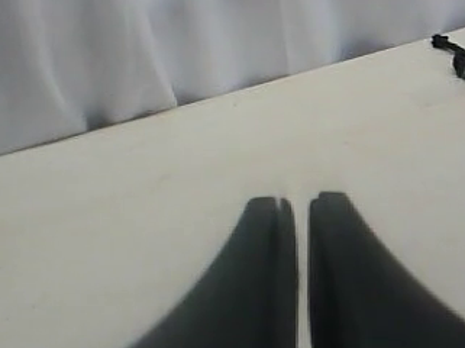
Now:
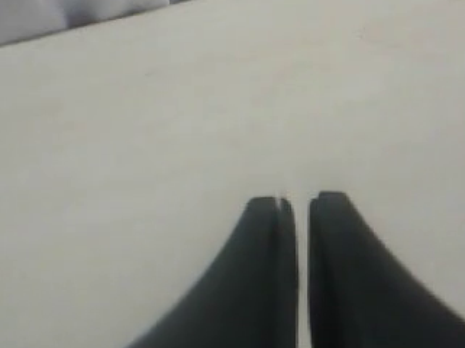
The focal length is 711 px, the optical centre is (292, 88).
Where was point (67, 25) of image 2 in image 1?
[86, 128]
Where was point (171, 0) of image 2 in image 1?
[178, 103]
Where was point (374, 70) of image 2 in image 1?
[356, 177]
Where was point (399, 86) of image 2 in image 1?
[376, 193]
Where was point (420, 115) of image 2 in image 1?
[394, 222]
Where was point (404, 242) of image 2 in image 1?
hidden
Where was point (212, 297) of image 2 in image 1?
on the gripper
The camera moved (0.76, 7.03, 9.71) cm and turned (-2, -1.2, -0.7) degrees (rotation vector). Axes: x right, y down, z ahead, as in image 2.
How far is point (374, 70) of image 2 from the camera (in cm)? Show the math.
Same point in image 1: (356, 177)
Lens distortion: small
Without the rotation = (356, 177) rotated by (2, 1.2, 0.7) degrees = (370, 153)
Disparity in y = 153 - 70 = 83 px
Pixels from centre = 153 - 88 = 65 px
Depth = (focal length × move down - pixels from centre × move ahead) / disparity = (711 × 7.03 - 65 × 9.71) / 83 = (4998.33 - 631.15) / 83 = 4367.18 / 83 = 52.6 cm
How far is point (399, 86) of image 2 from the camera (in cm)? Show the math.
Same point in image 1: (376, 193)
Lens distortion: small
Without the rotation = (376, 193) rotated by (2, 1.2, 0.7) degrees = (390, 169)
Disparity in y = 169 - 86 = 83 px
Pixels from centre = 169 - 88 = 81 px
Depth = (focal length × move down - pixels from centre × move ahead) / disparity = (711 × 7.03 - 81 × 9.71) / 83 = (4998.33 - 786.51) / 83 = 4211.82 / 83 = 50.7 cm
